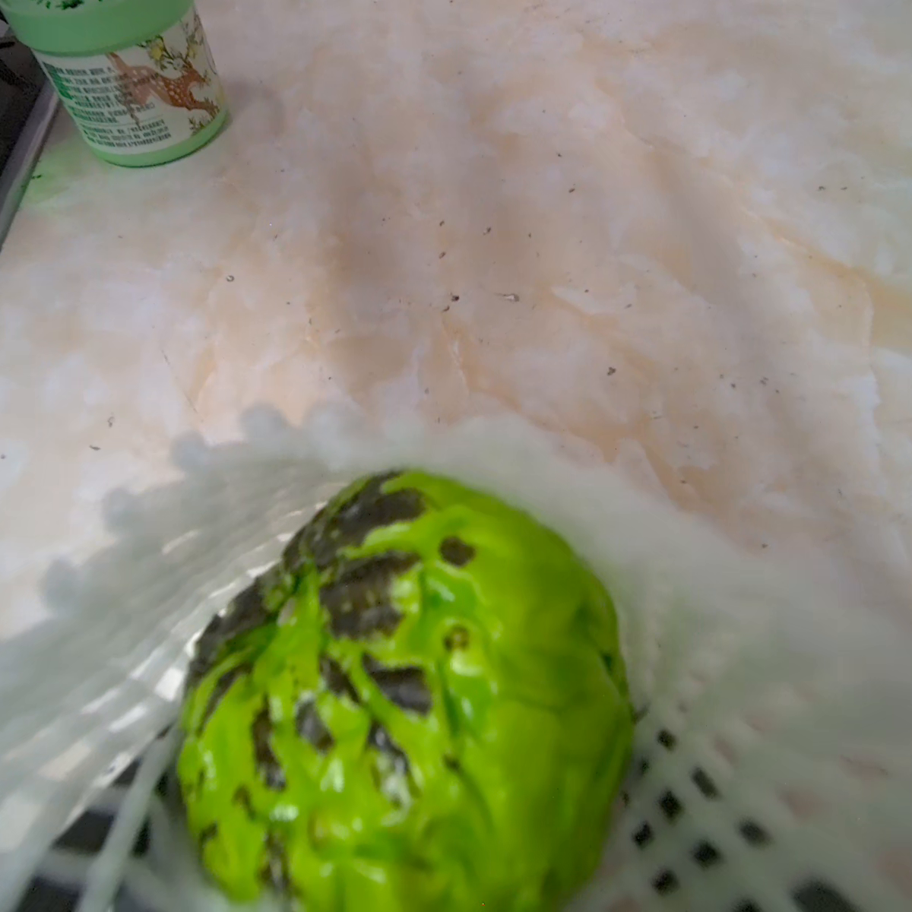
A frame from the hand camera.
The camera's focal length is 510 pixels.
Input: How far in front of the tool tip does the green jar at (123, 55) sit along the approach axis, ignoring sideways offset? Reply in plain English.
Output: Ignoring sideways offset, the green jar at (123, 55) is ahead of the fingertips along the approach axis by 15.9 centimeters.
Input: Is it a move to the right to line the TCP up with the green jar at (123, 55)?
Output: No.
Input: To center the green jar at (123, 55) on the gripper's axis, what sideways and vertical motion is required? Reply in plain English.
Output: To center the green jar at (123, 55) on the tool axis, the gripper moves 10.3 centimeters left and 12.4 centimeters up.
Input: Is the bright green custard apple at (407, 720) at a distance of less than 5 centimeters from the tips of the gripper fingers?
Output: Yes.
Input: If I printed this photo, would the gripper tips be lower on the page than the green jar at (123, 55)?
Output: Yes.
